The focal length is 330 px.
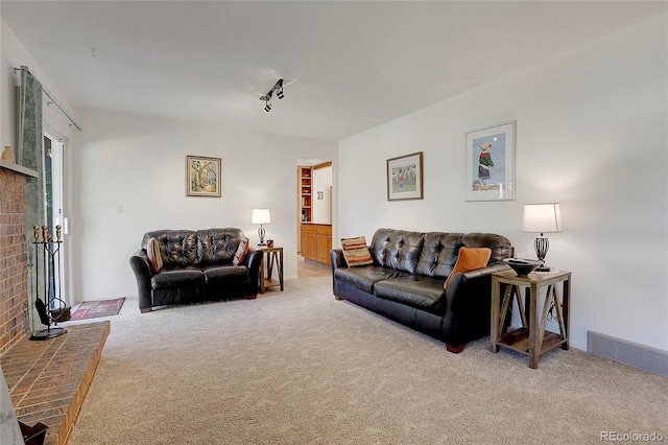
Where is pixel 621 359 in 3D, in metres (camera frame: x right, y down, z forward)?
(2.19, 1.04, 2.50)

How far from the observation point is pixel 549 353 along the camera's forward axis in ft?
8.75

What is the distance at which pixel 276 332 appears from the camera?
3.16 m

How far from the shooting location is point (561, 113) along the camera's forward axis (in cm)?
287

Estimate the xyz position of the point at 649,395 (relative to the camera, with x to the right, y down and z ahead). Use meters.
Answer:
(1.98, 1.08, 2.06)

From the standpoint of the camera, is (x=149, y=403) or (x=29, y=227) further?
(x=29, y=227)

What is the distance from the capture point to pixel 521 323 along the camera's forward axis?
3.23 m

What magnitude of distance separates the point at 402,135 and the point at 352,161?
1334 mm

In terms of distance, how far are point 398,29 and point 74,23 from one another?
2.30 metres

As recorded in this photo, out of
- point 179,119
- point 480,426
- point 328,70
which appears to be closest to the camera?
point 480,426

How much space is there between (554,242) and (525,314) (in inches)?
27.7

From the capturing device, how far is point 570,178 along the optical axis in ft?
9.26

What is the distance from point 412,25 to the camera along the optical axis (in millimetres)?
2359

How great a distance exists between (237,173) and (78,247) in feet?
7.46

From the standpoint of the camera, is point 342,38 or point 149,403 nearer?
point 149,403

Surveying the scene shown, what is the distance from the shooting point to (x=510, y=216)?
3299mm

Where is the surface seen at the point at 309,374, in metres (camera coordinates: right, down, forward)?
(-0.18, 1.08, 2.34)

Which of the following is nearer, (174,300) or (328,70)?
(328,70)

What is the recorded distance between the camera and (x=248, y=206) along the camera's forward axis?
5.30m

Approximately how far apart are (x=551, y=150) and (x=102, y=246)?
17.3 ft

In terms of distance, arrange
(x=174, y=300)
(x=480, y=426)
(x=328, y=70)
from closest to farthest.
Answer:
(x=480, y=426) → (x=328, y=70) → (x=174, y=300)

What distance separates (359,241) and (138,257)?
267 cm

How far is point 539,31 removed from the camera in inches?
96.7
